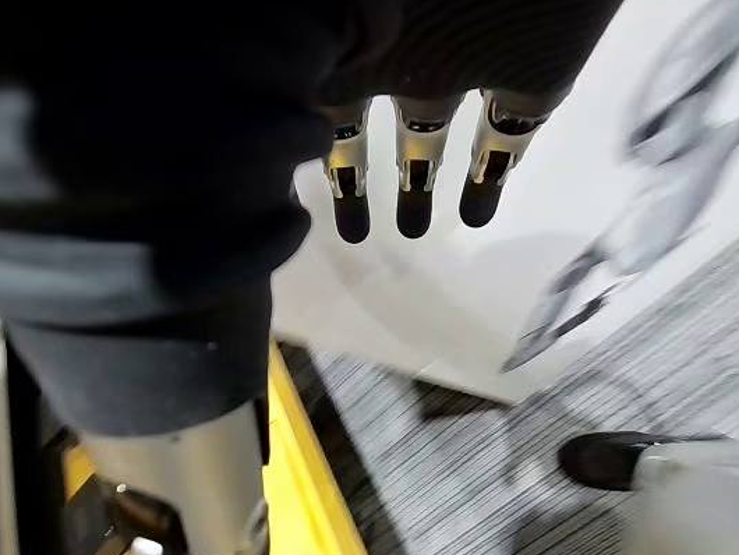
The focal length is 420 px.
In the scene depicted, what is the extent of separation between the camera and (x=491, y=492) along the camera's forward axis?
1.741 feet

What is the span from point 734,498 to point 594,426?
272 mm

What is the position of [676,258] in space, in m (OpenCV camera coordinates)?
(0.326, -0.020, 0.434)

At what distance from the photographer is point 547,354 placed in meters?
0.450

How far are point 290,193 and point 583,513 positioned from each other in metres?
0.570

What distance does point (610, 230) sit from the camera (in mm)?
299

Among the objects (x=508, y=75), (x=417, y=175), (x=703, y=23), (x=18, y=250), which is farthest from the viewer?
(x=703, y=23)

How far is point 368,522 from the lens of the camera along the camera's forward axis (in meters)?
0.608

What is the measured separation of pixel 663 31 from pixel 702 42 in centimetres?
3.9

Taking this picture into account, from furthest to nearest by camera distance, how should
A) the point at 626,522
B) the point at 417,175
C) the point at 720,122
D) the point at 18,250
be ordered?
the point at 626,522 > the point at 720,122 > the point at 417,175 > the point at 18,250

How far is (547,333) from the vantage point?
0.407 m

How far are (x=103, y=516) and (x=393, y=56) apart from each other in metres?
0.646

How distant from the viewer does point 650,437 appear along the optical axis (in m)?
0.445

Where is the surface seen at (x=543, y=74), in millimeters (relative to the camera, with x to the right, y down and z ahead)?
(30, -35, 74)

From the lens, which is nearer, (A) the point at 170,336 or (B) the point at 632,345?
(A) the point at 170,336

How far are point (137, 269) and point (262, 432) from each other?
0.040m

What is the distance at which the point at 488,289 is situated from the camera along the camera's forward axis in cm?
27.6

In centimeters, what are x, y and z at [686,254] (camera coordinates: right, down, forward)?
(33.9, -2.4, 43.8)

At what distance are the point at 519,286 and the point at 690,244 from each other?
26.9cm

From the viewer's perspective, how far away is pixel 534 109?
92 millimetres

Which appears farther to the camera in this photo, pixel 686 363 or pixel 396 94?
pixel 686 363

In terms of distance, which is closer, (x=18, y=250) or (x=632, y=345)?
(x=18, y=250)

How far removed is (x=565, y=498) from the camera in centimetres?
48.7
